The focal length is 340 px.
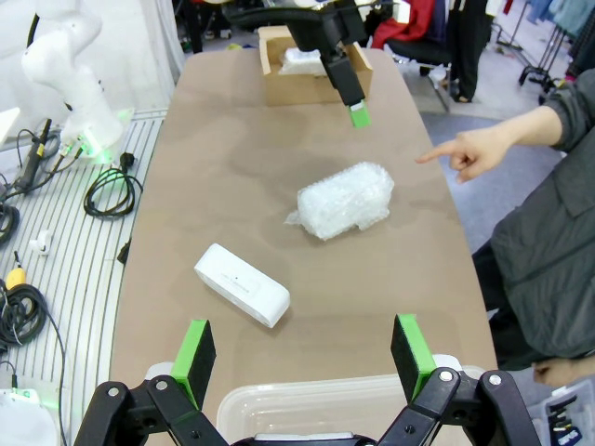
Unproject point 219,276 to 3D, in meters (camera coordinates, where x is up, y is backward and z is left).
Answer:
(-0.061, -0.444, 0.105)

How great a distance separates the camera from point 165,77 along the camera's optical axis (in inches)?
74.87

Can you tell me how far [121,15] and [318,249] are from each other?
1.750 meters

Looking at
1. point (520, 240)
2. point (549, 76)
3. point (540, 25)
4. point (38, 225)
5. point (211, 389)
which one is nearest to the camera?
point (211, 389)

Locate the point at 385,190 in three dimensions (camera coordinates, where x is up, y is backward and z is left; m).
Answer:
(0.064, -0.518, -0.136)

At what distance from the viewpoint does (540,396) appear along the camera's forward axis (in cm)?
117.3

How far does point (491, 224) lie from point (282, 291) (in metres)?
1.720

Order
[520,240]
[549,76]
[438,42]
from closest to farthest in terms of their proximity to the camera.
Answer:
[520,240] < [438,42] < [549,76]

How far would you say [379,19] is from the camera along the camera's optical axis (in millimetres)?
1969

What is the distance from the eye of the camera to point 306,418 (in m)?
0.410

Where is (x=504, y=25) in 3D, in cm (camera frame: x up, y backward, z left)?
(266.0, -322.7, -267.2)

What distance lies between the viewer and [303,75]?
68.2cm

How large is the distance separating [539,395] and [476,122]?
74.22 inches

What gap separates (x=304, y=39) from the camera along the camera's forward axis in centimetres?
36.9

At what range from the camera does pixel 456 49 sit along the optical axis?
1.992 m

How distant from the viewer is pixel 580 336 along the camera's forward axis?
0.444 m

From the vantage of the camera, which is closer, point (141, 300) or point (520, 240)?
point (141, 300)

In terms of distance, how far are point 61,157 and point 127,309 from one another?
564 millimetres

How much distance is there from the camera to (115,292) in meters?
0.637

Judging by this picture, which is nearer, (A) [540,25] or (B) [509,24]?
(B) [509,24]

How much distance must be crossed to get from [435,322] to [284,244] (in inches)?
10.77

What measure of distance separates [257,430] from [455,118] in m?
2.398

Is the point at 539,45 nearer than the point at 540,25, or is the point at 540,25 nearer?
the point at 539,45
